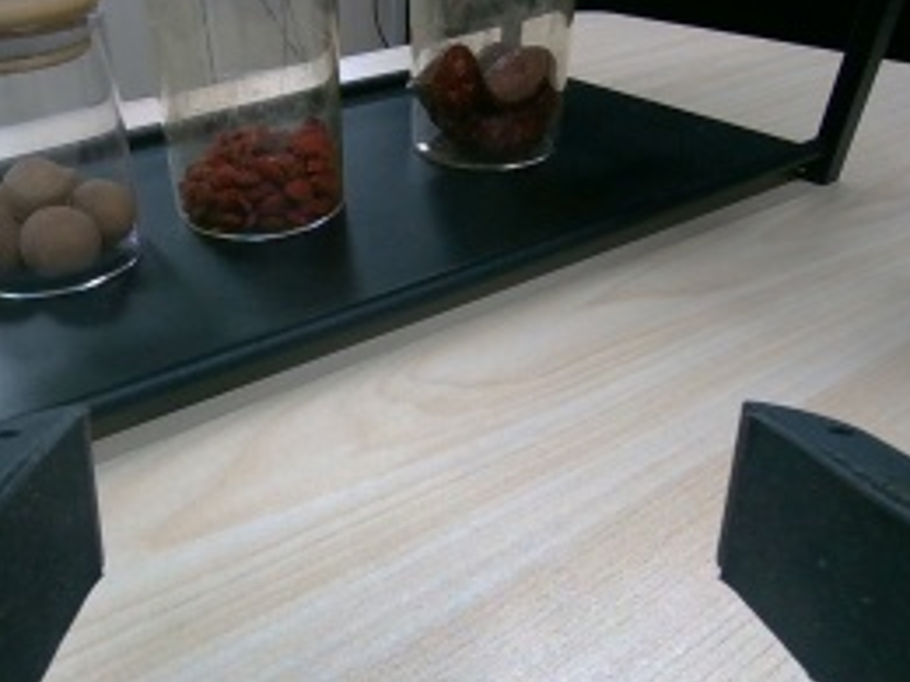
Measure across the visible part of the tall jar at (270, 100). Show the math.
Physical span ≈ 6.0 cm
Endpoints: (162, 104), (337, 99)
Span in the image = √((337 − 162)² + (104 − 99)²) = 175 px
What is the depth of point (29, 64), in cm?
20.8
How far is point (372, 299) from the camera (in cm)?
22.9
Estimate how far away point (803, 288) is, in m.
0.25
